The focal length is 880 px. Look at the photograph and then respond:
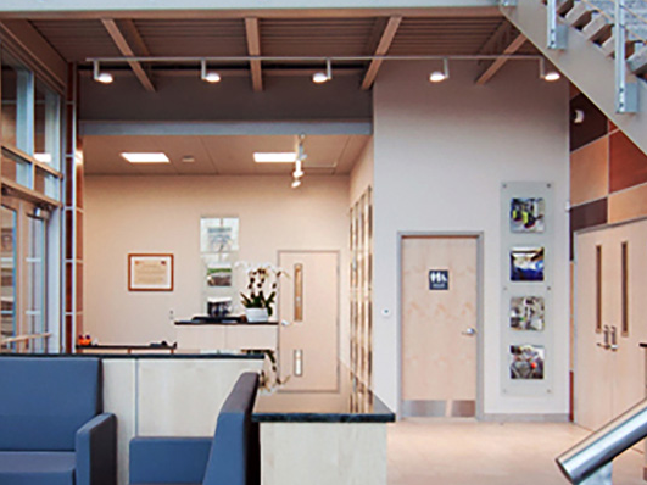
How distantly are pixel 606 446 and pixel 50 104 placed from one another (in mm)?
8505

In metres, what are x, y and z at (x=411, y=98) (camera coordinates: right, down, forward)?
(0.94, -1.51, 9.23)

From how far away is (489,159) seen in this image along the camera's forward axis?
29.9 feet

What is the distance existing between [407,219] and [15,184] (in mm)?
3731

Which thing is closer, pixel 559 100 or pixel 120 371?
pixel 120 371

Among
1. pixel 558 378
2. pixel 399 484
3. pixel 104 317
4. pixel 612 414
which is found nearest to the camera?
pixel 399 484

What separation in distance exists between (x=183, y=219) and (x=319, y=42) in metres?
5.54

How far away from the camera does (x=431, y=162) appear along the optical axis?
9.16m

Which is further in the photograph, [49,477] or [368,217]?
[368,217]

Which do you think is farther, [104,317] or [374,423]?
[104,317]

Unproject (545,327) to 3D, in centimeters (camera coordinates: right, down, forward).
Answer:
(233, 89, 898)

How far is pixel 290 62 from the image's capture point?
374 inches

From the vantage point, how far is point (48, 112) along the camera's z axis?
29.2 feet

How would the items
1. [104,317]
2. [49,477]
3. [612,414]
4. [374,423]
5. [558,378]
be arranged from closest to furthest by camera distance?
1. [374,423]
2. [49,477]
3. [612,414]
4. [558,378]
5. [104,317]

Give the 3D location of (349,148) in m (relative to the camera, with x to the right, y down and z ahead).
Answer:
(0.34, -1.16, 10.93)

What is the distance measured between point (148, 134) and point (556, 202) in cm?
452

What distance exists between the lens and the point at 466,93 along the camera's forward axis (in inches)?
361

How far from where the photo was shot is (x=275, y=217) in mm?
13296

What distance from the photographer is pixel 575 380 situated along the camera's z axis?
8.75 m

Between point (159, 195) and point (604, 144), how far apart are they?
291 inches

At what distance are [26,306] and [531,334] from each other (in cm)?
489

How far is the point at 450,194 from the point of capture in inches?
360

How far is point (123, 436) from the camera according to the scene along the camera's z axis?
5124 millimetres
